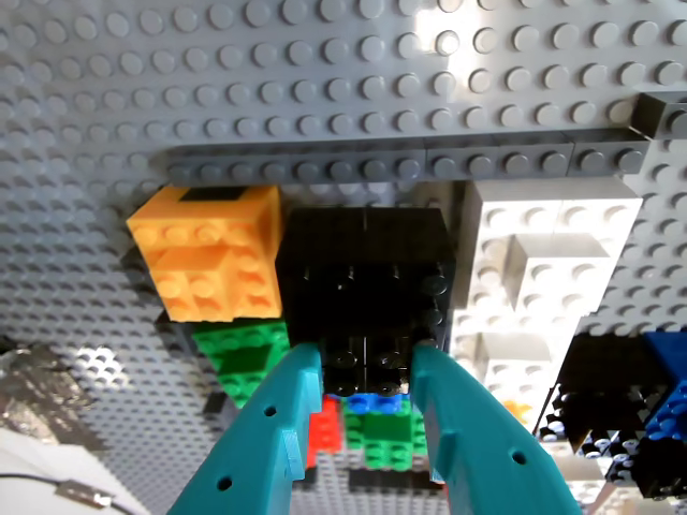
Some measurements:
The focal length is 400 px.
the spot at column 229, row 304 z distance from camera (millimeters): 92
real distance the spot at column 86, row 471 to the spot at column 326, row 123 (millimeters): 263
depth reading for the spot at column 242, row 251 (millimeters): 93
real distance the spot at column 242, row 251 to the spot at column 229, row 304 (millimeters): 12
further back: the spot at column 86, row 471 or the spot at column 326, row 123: spot at column 86, row 471
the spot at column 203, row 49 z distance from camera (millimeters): 87
